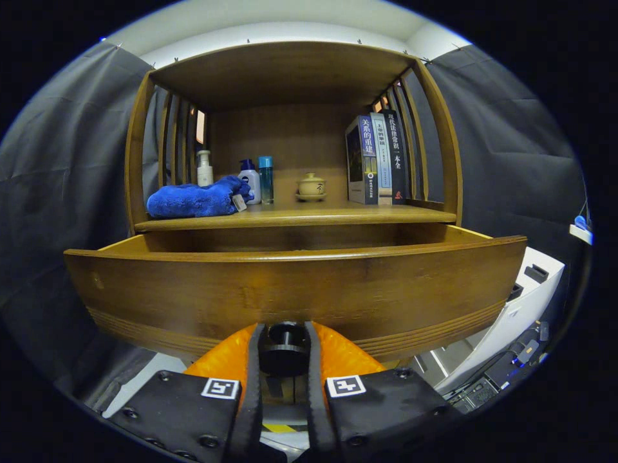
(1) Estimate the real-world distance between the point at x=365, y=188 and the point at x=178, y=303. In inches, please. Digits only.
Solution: 17.1
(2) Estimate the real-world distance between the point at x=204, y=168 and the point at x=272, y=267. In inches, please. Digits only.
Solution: 19.6
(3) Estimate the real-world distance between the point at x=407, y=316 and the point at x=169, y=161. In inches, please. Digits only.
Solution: 20.8
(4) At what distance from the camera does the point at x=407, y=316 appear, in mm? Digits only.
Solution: 160
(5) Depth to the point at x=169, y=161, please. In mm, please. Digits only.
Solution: 375
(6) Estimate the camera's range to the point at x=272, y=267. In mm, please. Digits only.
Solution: 144
